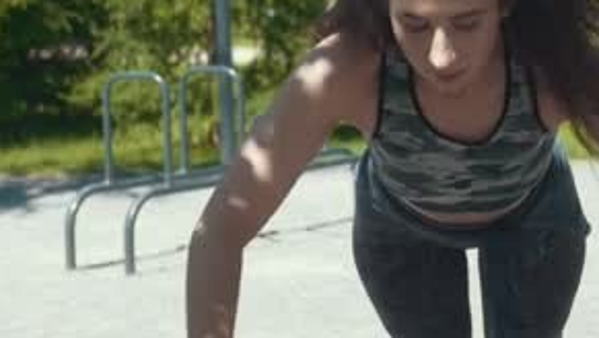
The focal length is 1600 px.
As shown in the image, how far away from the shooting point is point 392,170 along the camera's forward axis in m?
2.85

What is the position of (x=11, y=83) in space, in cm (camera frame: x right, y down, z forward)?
(-311, -93, 1766)

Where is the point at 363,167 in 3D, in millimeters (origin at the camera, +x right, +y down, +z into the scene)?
(124, -2, 3125)

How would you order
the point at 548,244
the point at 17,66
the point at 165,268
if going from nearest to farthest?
the point at 548,244 → the point at 165,268 → the point at 17,66

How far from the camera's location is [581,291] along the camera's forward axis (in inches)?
299

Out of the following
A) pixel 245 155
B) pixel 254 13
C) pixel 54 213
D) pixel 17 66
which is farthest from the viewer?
pixel 17 66

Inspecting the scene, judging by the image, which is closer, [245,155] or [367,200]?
[245,155]

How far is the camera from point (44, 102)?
714 inches

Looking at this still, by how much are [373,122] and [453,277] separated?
560mm

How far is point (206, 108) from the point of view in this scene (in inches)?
594

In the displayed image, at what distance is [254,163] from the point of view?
2452 millimetres

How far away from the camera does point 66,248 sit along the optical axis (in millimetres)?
8840

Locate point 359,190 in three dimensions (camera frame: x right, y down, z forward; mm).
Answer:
(115, 42, 3088)

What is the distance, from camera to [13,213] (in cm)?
1136

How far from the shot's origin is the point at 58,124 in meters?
18.7

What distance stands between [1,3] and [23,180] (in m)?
3.95

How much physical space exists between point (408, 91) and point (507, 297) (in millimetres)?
673

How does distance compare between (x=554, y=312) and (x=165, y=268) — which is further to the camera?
(x=165, y=268)

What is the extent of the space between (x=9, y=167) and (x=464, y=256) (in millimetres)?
11514

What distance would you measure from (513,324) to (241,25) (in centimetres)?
1199

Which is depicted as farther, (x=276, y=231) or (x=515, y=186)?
(x=276, y=231)

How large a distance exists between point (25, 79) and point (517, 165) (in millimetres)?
15455

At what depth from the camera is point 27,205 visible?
465 inches
